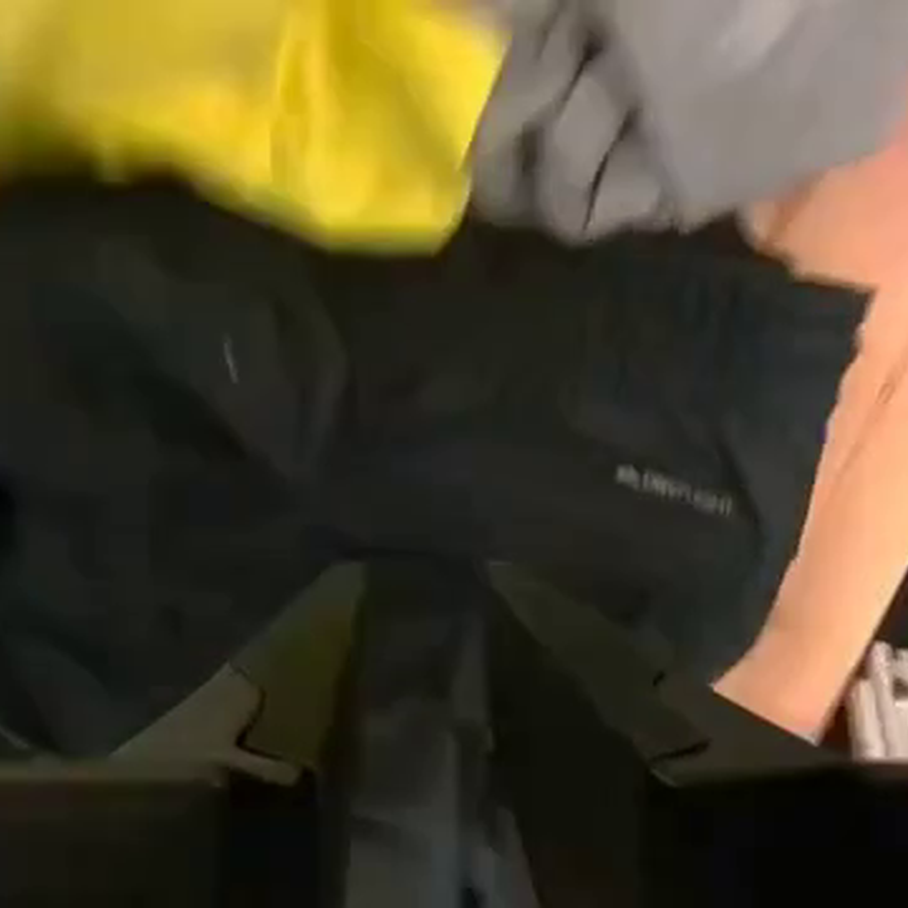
Input: Which direction on screen, down or up, brings the black garment @ (117, 407) to the grey garment @ (679, 104)?
Output: Up.
Input: relative to the grey garment @ (679, 104), is the black garment @ (117, 407) left or right in the picture?
Output: Left.
Input: Toward the black garment @ (117, 407), does the yellow garment @ (303, 102) need to move up or down in the image?
Output: Down.
